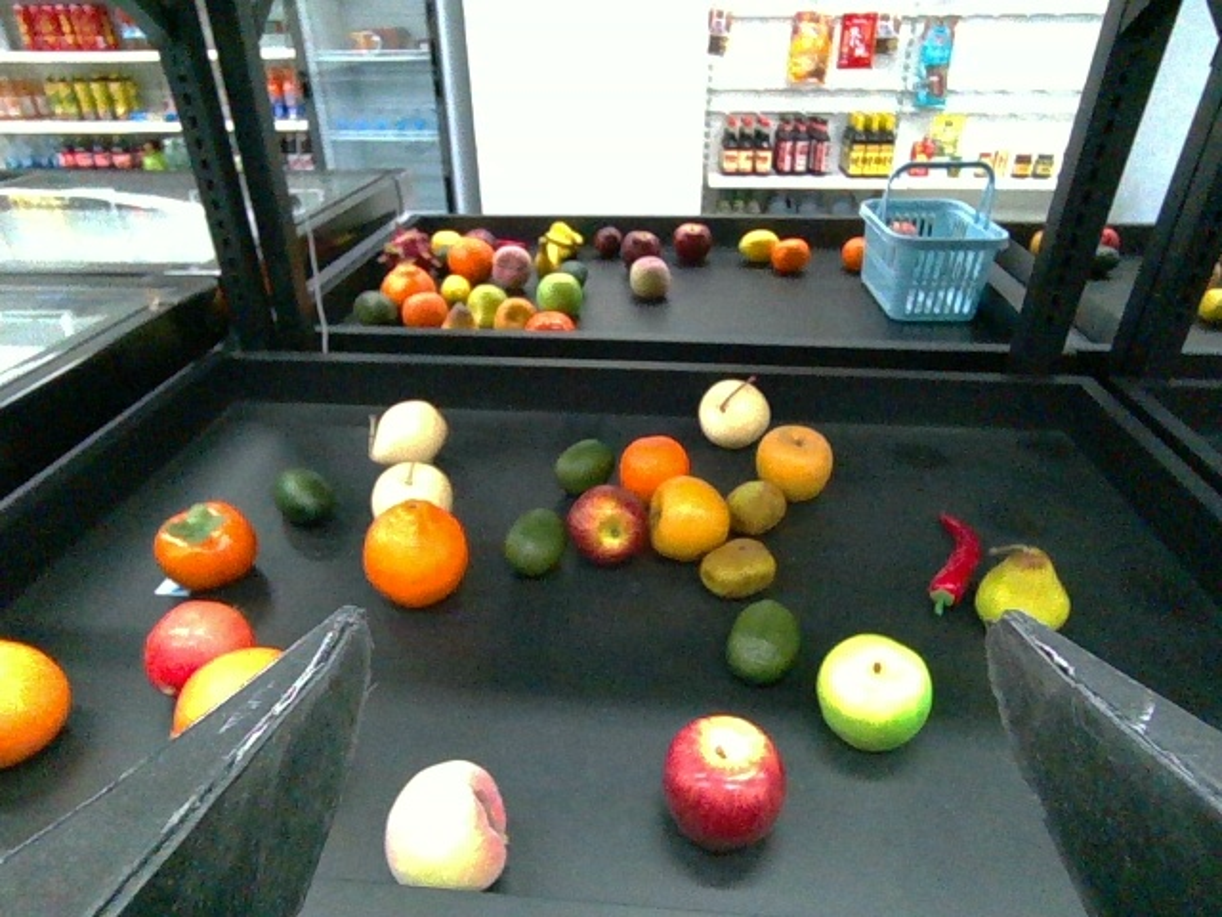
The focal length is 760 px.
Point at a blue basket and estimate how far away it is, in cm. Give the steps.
Location: (927, 276)
Endpoints: (865, 242), (1007, 242)
Apparent span = 1007 − 865 = 142 px
Actual span ≈ 25.5 cm
Distance from the camera = focal length × actual span ÷ apparent span = 760 × 25.5 ÷ 142 = 136.5 cm
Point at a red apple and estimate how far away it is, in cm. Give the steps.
Location: (722, 774)
Endpoints: (666, 801), (782, 762)
Apparent span = √((782 − 666)² + (801 − 762)²) = 122 px
Actual span ≈ 8.1 cm
Distance from the camera = focal length × actual span ÷ apparent span = 760 × 8.1 ÷ 122 = 50.5 cm
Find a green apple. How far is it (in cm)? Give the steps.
Location: (875, 686)
Endpoints: (875, 635), (875, 751)
Apparent span = 751 − 635 = 116 px
Actual span ≈ 8.6 cm
Distance from the camera = focal length × actual span ÷ apparent span = 760 × 8.6 ÷ 116 = 56.3 cm
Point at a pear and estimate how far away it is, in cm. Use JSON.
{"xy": [1024, 583], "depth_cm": 64.9}
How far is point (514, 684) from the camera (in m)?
0.641
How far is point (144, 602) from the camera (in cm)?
72.9
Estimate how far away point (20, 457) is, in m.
0.769
